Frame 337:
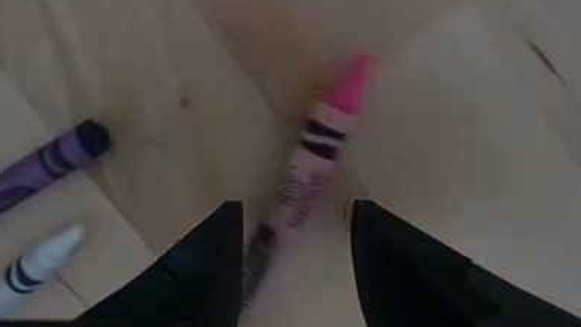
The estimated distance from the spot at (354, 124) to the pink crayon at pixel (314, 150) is 1 cm.
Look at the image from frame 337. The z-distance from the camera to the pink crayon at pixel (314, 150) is 11 cm.
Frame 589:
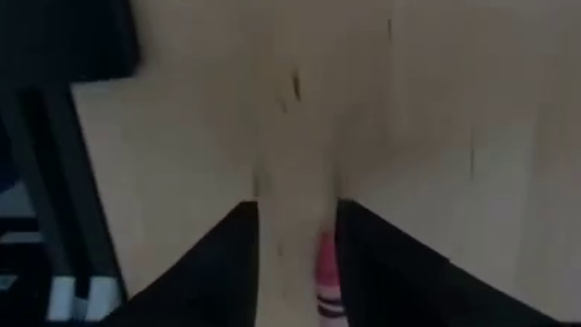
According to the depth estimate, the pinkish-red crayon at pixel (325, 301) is 12 cm from the camera.
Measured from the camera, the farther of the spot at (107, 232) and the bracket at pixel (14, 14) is the spot at (107, 232).
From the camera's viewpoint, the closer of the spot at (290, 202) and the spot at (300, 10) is the spot at (300, 10).
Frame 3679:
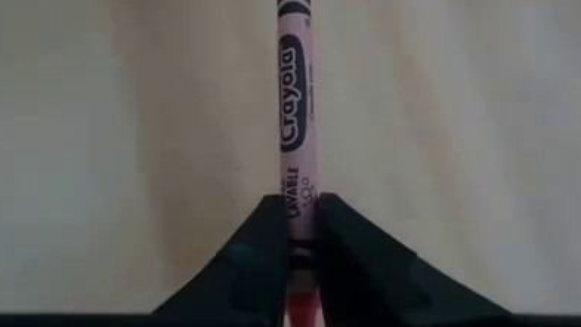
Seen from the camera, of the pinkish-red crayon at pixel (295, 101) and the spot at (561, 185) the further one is the spot at (561, 185).
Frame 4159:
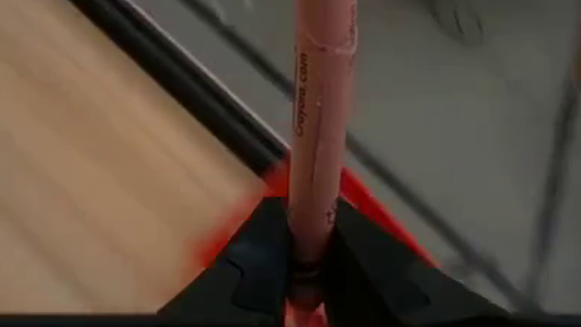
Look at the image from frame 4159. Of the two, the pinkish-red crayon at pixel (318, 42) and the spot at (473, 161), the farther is the spot at (473, 161).
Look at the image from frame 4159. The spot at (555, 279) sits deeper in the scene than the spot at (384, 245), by 174 cm.
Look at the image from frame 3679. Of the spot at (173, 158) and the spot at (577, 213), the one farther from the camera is the spot at (577, 213).
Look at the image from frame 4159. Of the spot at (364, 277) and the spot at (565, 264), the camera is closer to the spot at (364, 277).
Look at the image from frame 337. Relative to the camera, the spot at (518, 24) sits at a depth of 10 cm.
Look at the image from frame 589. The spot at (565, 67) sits 10 cm from the camera.
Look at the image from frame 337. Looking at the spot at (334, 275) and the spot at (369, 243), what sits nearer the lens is the spot at (369, 243).
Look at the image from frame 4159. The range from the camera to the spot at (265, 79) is 166 cm.
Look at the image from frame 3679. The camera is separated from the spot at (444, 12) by 21 cm.
